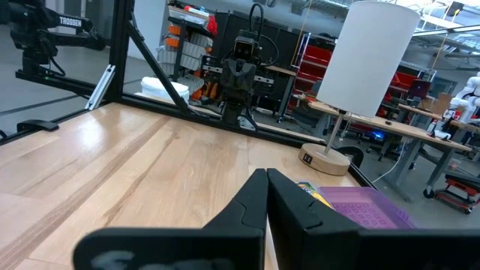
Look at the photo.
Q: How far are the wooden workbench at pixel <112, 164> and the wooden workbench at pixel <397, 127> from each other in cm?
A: 291.7 centimetres
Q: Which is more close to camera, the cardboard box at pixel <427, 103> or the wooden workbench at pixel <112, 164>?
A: The wooden workbench
